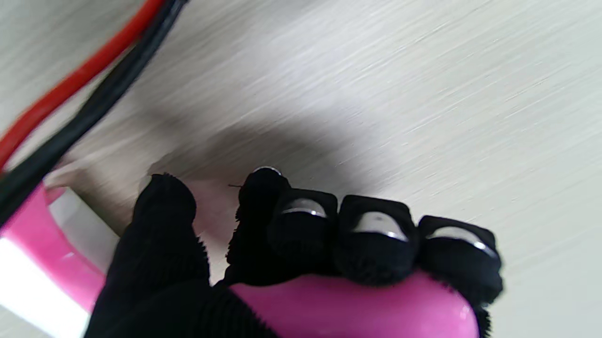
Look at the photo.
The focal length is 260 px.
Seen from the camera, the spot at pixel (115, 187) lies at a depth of 12.2 cm.
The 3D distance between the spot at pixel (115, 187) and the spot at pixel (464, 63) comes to 17.4 cm.
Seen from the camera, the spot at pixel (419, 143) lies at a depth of 13.3 cm.
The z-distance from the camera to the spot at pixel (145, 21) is 9.5 cm.
